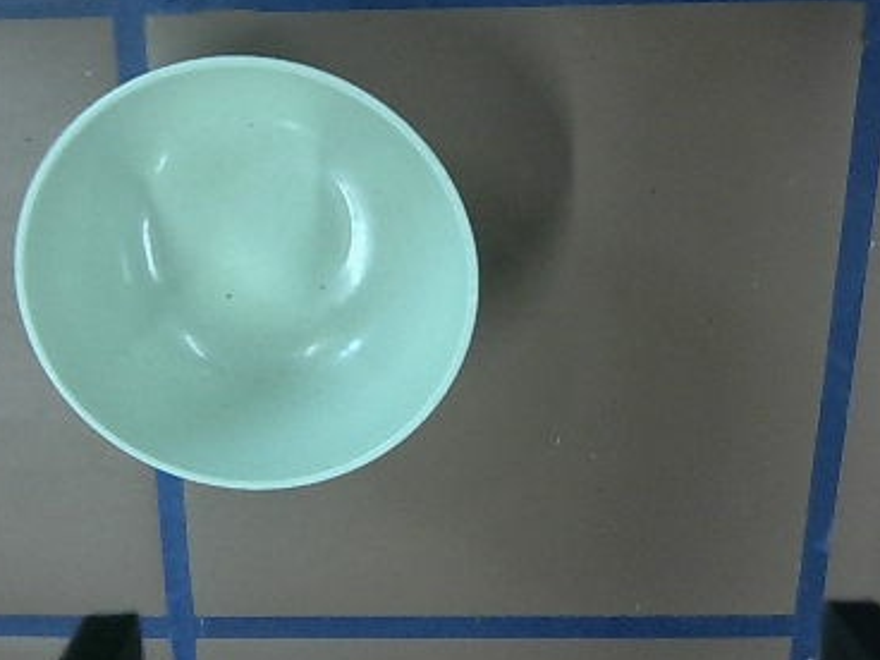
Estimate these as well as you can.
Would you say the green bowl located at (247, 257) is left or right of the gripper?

left

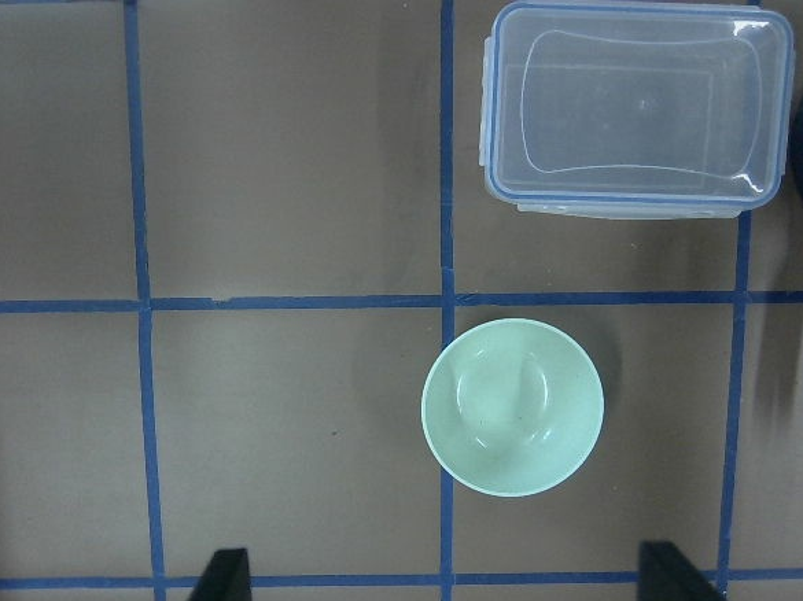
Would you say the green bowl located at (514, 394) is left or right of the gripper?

right

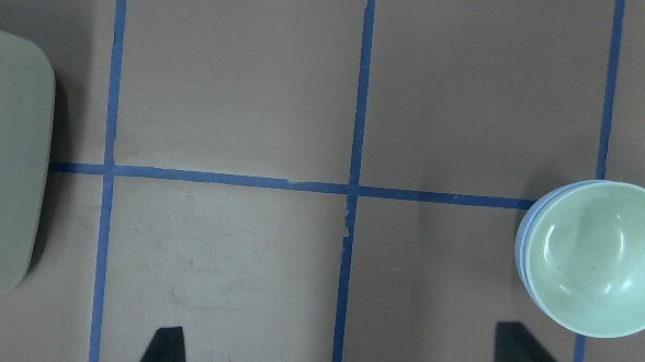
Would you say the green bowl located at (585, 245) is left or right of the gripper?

right

